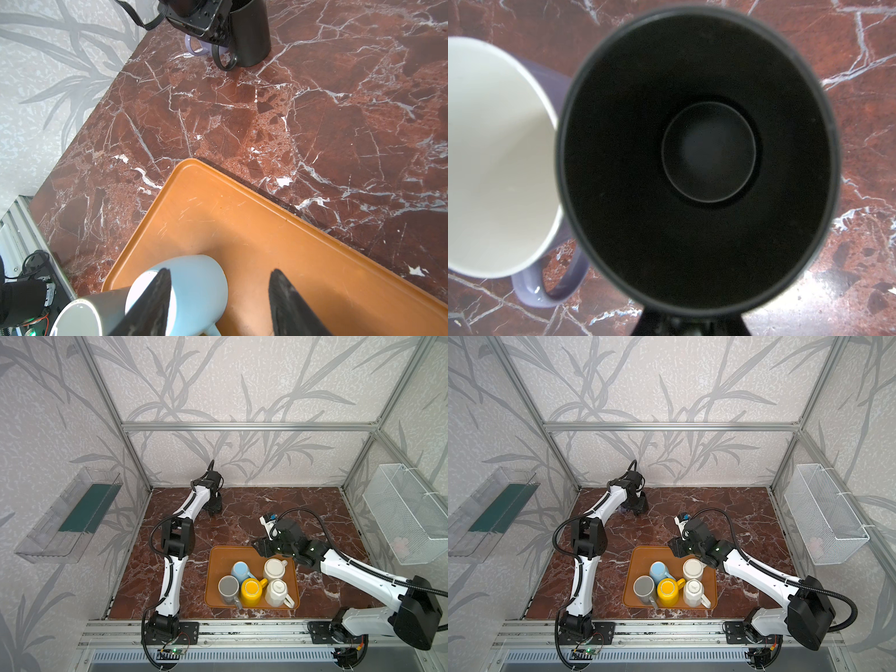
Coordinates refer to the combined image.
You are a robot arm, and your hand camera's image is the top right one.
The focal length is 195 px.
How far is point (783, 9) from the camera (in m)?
0.133
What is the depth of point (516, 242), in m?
0.087
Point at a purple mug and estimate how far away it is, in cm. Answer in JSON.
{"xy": [476, 154], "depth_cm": 10.5}
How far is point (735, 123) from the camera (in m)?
0.132
